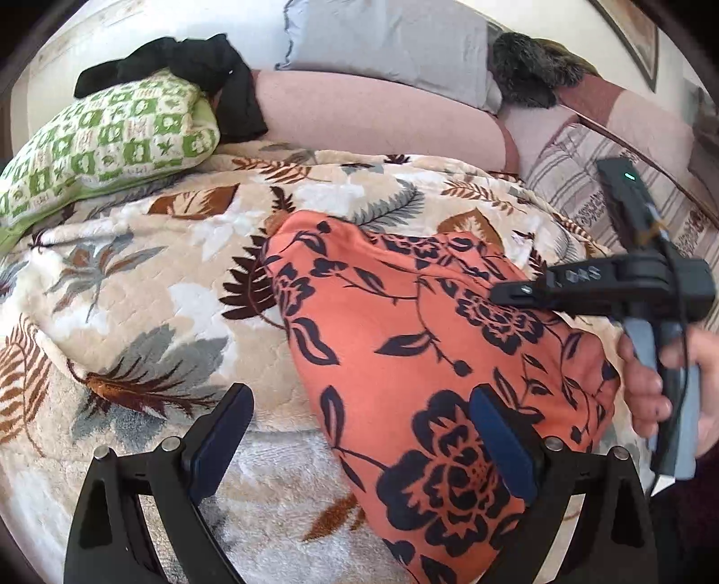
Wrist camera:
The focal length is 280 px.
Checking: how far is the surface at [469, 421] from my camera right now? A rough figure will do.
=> Roughly 5 in.
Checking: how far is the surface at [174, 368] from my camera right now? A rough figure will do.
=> Roughly 6 in.
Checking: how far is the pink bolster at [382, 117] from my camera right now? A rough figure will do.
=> Roughly 19 in.
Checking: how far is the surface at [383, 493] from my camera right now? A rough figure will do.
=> Roughly 4 in.
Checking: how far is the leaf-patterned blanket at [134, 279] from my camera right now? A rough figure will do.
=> Roughly 8 in.
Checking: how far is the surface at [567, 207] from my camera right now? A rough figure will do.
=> Roughly 21 in.
